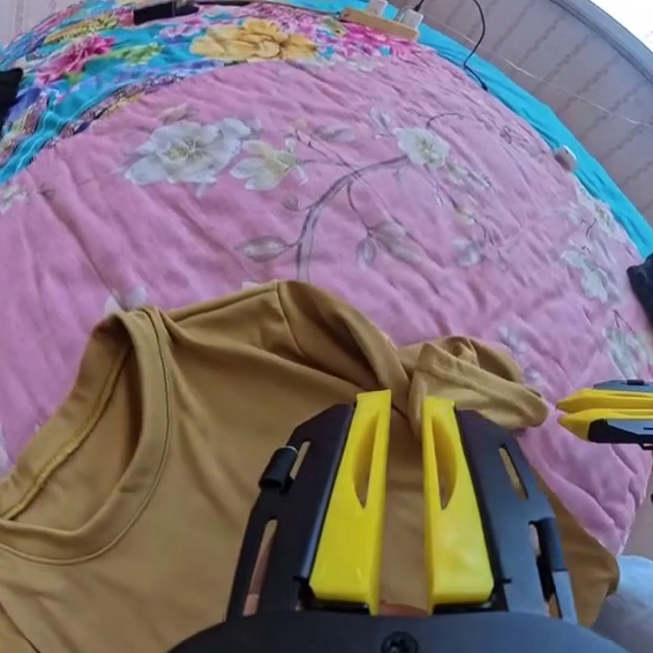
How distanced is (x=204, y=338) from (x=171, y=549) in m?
0.171

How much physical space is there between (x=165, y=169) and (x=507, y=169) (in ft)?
1.819

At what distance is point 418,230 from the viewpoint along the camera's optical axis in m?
0.383

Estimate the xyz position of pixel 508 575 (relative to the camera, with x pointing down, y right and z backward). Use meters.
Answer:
(0.051, 0.035, -0.046)

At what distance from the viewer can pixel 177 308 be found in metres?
0.285

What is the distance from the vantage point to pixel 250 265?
1.036ft

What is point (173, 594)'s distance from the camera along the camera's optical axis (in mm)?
187

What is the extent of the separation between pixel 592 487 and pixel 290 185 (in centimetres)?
52.1

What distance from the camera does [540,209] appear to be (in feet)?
1.625

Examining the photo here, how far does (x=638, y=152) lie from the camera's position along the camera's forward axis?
0.946 meters

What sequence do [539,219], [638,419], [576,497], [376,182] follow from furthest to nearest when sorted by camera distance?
[539,219] > [376,182] > [576,497] > [638,419]

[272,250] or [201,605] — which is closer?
[201,605]

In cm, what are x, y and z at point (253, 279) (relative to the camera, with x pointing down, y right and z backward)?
(-4.5, -7.0, -31.2)

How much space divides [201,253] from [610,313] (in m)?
0.623

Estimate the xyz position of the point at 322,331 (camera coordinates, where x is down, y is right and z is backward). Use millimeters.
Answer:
(4, -4, -281)

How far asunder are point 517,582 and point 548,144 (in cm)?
96.8

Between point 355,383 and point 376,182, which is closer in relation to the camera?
point 355,383

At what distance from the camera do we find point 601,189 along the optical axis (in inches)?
25.98

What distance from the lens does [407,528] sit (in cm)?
22.7

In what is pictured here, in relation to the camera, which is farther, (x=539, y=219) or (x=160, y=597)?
(x=539, y=219)

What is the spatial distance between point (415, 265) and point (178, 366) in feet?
0.862

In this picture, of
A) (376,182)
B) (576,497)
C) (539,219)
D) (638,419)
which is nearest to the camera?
(638,419)

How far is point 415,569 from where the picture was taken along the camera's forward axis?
21.2 cm
